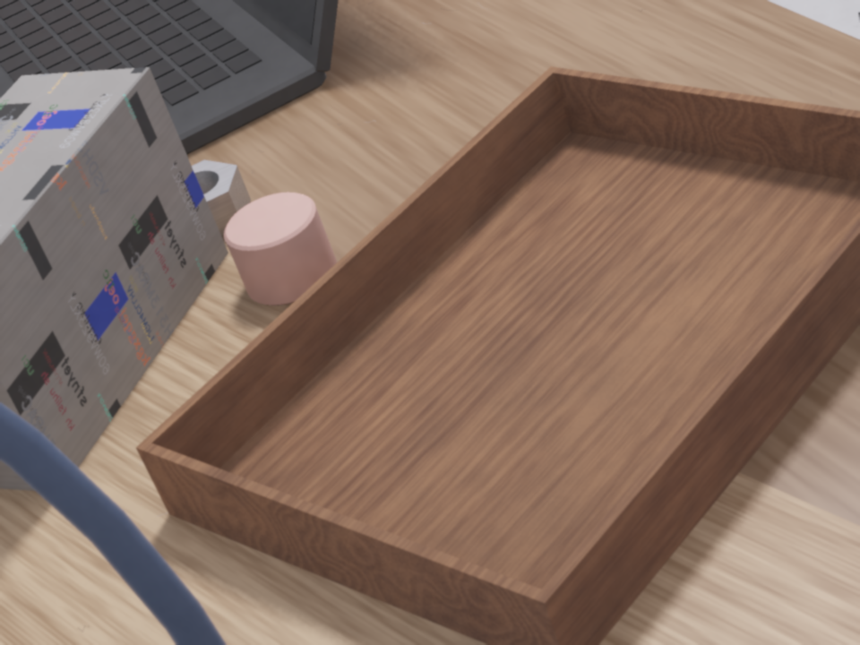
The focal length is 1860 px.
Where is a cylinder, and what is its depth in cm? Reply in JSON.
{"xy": [279, 247], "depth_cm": 79.8}
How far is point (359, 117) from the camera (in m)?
0.933
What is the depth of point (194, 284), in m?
0.839
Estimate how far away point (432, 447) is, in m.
0.705
